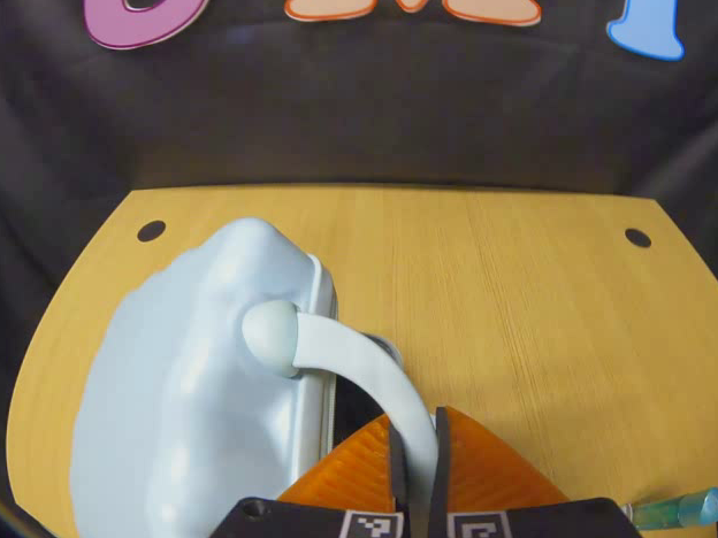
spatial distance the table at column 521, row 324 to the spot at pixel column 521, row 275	92mm
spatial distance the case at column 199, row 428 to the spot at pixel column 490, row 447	103mm
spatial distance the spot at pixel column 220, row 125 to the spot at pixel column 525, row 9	484mm
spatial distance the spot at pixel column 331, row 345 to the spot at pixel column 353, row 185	524mm
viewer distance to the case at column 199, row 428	117mm
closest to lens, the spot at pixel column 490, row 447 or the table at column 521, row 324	the spot at pixel column 490, row 447
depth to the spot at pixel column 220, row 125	510mm
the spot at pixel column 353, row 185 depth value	617mm
